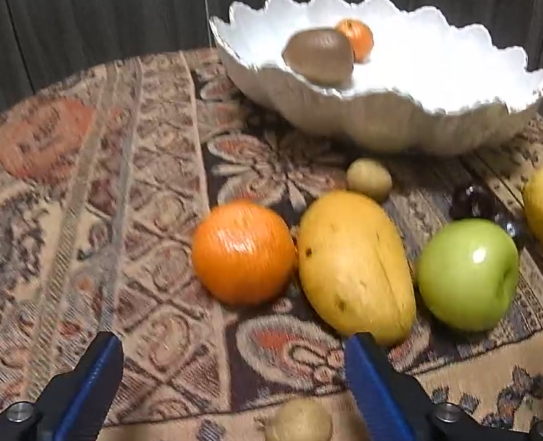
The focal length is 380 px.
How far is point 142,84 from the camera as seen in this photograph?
0.34m

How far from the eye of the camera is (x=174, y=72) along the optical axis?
36.2 centimetres

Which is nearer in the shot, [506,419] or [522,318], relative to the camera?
[506,419]

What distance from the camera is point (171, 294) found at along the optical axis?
0.17 metres

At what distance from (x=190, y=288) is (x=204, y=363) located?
4.0 centimetres

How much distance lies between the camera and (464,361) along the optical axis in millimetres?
144

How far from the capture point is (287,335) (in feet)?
0.51

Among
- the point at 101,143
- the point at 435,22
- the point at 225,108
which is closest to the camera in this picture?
the point at 101,143

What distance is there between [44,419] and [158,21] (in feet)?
2.46

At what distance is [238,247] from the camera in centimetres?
15.1

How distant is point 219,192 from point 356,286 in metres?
0.11

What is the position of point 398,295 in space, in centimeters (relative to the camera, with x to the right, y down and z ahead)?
(5.1, 2.9, 14.4)

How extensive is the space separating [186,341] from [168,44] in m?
0.69

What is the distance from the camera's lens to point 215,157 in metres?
0.25

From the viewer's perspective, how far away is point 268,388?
0.451 ft

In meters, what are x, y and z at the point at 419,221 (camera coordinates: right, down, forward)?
(0.086, 0.000, 0.210)

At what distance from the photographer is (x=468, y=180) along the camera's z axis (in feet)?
0.78

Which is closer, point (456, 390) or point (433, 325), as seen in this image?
point (456, 390)

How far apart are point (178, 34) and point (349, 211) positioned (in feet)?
2.19

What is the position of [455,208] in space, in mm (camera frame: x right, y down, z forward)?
(108, -8, 205)

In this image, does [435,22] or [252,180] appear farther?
[435,22]

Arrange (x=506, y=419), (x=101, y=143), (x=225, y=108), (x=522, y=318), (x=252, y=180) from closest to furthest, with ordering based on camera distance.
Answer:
1. (x=506, y=419)
2. (x=522, y=318)
3. (x=252, y=180)
4. (x=101, y=143)
5. (x=225, y=108)

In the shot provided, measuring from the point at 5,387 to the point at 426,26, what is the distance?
470 mm
